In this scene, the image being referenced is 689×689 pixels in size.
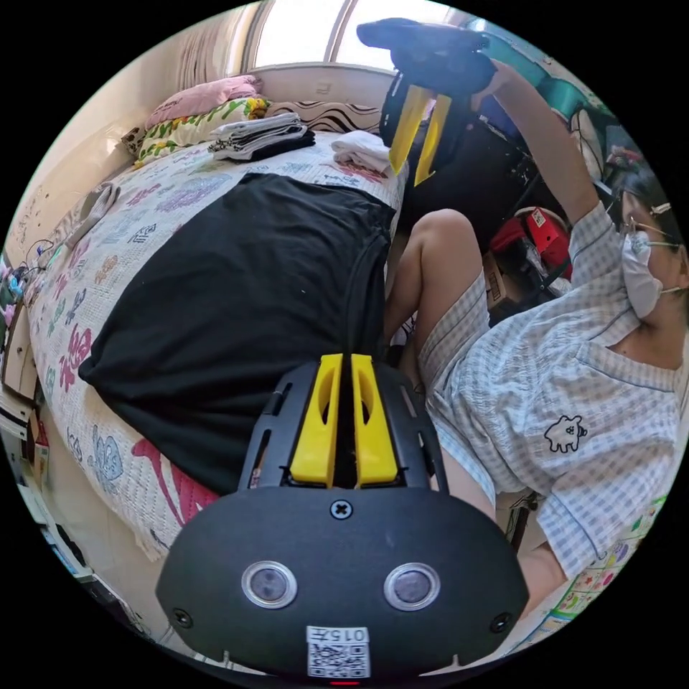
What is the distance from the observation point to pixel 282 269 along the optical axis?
238 millimetres

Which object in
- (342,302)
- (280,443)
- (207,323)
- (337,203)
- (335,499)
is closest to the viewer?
(335,499)

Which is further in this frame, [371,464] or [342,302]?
[342,302]

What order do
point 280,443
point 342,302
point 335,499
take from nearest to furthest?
point 335,499
point 280,443
point 342,302

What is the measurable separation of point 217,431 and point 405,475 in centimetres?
15.5

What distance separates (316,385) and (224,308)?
17.2cm

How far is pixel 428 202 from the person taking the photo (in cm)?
81.7

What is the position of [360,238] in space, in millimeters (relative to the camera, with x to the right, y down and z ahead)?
(22, -186, 303)

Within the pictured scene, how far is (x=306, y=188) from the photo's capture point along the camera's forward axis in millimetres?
329

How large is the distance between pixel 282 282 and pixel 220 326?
90mm

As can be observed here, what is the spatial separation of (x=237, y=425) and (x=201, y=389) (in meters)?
0.05

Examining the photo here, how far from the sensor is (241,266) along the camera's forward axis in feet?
0.75

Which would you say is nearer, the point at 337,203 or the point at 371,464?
the point at 371,464

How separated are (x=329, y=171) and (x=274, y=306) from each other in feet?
1.51

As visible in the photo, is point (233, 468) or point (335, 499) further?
point (233, 468)

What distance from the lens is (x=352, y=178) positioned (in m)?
0.40

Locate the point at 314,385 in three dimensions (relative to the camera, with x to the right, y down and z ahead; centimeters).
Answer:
(-1.6, 1.7, 9.6)

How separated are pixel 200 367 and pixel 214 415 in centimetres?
5.1

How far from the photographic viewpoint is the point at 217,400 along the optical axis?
154 millimetres

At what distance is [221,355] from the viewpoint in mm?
174

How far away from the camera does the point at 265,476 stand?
0.187ft

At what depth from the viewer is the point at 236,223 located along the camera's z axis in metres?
0.26

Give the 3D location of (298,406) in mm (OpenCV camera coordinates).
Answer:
(-21, 24, 83)
